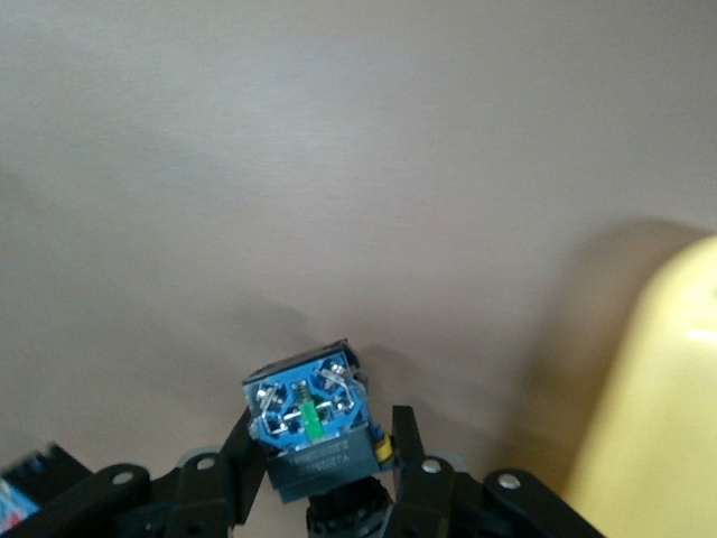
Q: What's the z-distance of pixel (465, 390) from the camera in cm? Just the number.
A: 17.7
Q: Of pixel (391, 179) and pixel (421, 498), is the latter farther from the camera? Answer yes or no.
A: no
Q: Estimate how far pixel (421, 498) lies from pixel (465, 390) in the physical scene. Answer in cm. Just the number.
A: 8.1
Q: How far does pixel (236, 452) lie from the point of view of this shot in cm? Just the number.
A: 12.4
